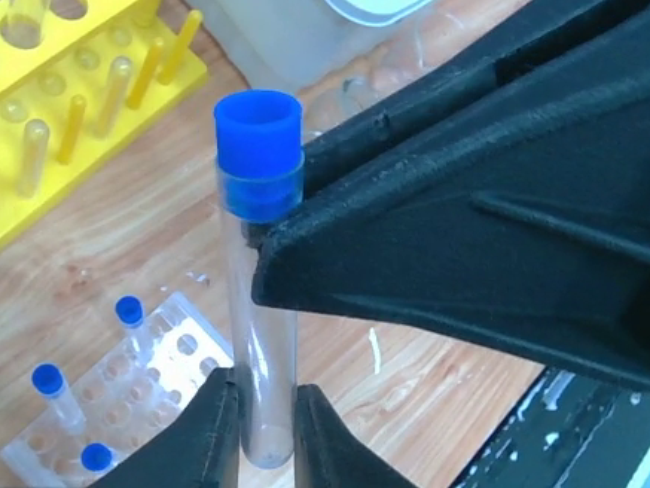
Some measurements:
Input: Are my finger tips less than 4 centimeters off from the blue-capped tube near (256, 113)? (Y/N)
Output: N
